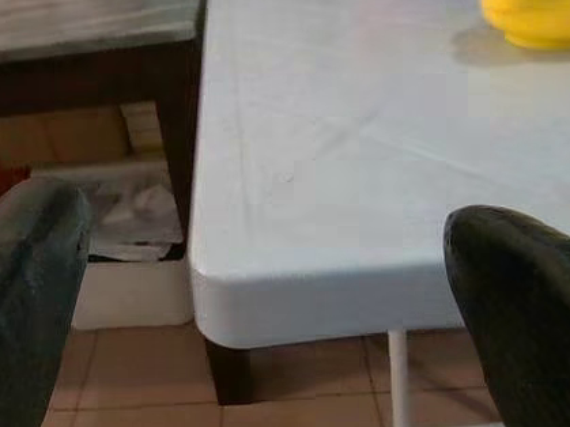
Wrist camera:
What's farther from the viewpoint: pixel (173, 238) or pixel (351, 322)? Answer: pixel (173, 238)
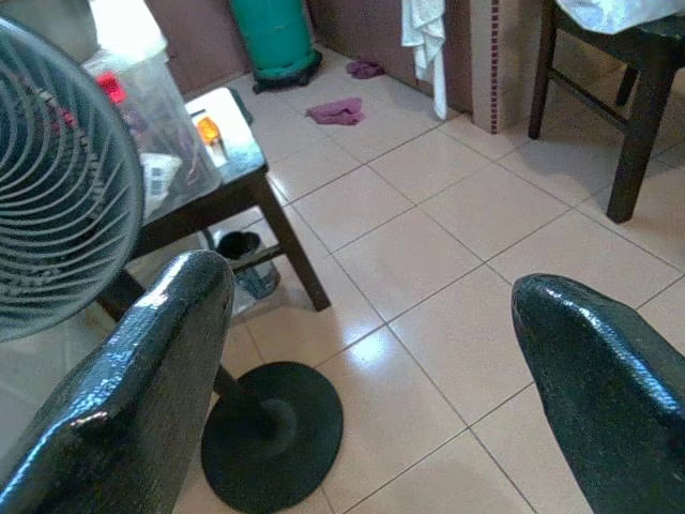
What's farther from the viewpoint: pixel (431, 63) or pixel (174, 109)? Answer: pixel (431, 63)
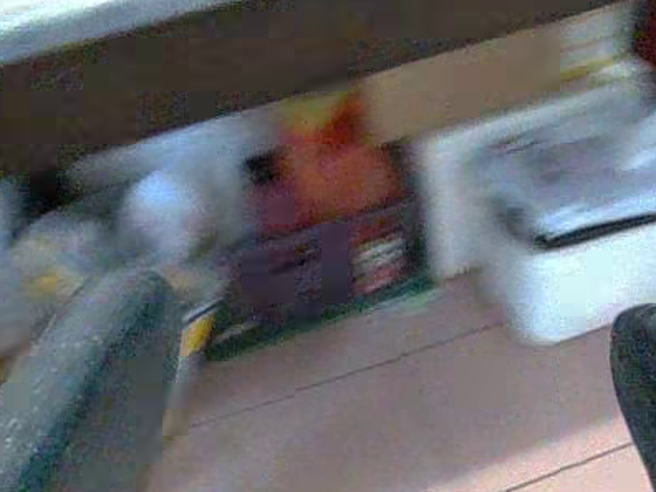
What's farther from the viewpoint: pixel (15, 453) or pixel (476, 154)? Answer: pixel (476, 154)
